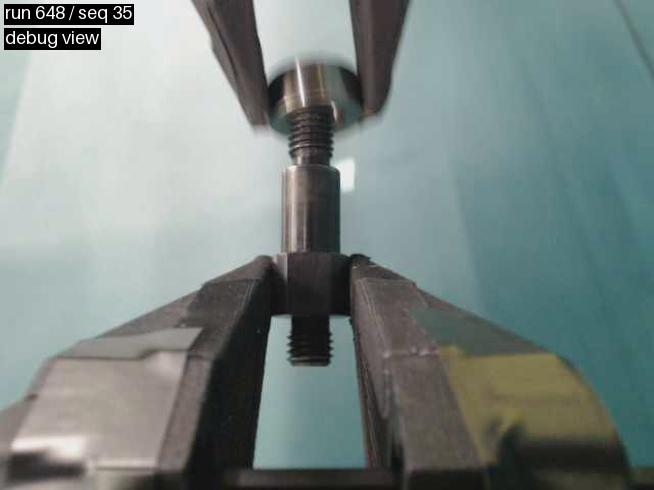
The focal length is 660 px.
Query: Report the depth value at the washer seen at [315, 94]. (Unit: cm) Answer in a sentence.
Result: The washer seen at [315, 94] is at a depth of 15.8 cm.
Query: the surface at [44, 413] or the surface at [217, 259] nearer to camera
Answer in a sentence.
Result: Between the surface at [44, 413] and the surface at [217, 259], the one more in the foreground is the surface at [44, 413].
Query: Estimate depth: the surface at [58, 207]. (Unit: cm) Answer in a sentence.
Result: The distance from the camera to the surface at [58, 207] is 33.0 cm.
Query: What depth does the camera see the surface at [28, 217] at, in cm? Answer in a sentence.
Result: The distance from the camera to the surface at [28, 217] is 33.0 cm.
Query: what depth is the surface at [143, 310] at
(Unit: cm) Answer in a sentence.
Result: The camera sees the surface at [143, 310] at a depth of 29.3 cm.
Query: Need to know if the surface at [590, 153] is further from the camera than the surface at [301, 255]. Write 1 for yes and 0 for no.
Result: 1
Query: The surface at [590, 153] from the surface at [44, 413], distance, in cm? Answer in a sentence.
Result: The surface at [590, 153] and the surface at [44, 413] are 27.0 cm apart.
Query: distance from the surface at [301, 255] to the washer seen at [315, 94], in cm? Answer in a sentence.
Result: The segment joining the surface at [301, 255] and the washer seen at [315, 94] has a length of 3.9 cm.
